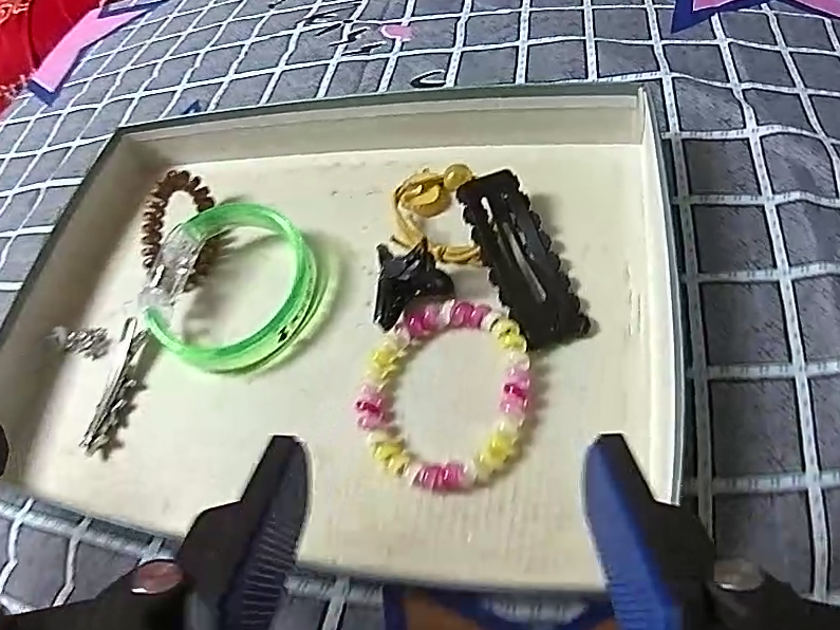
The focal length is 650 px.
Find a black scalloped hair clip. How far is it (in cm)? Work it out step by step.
Location: (527, 275)
Edges: (490, 276), (552, 245)
Span in the image = sqrt((552 - 490)**2 + (276 - 245)**2) = 69 px
Real span ~ 2.7 cm
Depth = focal length * real span / span in the image = 650 * 2.7 / 69 = 25.4 cm
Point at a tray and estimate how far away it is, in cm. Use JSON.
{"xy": [329, 165], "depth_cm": 32.1}
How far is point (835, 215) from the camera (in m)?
0.247
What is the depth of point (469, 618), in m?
0.185
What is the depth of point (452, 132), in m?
0.304
